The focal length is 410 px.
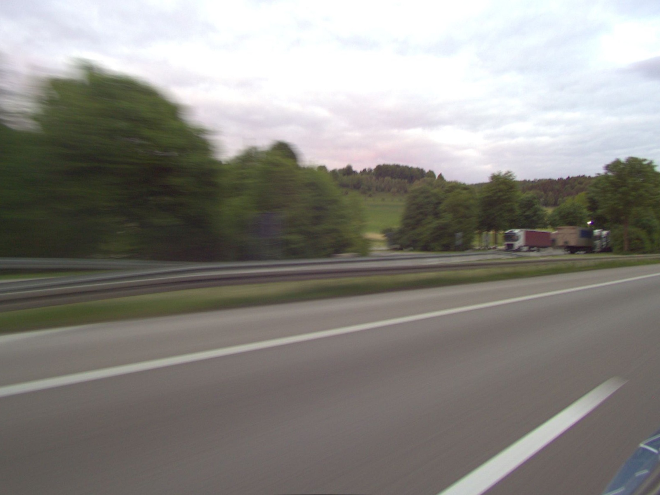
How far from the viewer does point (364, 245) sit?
4685 cm

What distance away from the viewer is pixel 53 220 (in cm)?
2013

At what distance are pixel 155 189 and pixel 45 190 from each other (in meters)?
5.42

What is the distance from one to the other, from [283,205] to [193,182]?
1260cm

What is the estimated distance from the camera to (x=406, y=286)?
1383 centimetres

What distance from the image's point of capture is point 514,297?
37.9 feet

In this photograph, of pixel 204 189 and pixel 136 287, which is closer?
pixel 136 287

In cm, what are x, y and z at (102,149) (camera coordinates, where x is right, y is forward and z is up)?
(-1159, 2060, 477)

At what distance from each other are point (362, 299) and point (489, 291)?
15.9ft

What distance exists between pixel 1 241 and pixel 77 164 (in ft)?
19.4

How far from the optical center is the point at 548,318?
8.35 m

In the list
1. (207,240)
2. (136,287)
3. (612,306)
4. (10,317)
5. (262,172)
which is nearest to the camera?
(10,317)

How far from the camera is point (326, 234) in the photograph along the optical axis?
39588mm

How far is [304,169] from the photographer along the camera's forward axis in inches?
1734

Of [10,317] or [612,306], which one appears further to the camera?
[612,306]

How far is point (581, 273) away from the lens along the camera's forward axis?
21.4m

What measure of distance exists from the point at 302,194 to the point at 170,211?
1325 cm

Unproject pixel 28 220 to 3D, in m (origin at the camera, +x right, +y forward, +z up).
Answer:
(-14.37, 19.29, 1.22)

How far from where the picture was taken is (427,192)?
75.7 m

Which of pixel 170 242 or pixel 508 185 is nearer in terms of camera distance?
pixel 170 242

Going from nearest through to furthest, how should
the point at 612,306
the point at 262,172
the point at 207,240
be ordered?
the point at 612,306
the point at 207,240
the point at 262,172

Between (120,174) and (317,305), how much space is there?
21.2 m

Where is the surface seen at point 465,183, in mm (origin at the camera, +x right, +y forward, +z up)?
(25377, 77277, 11618)
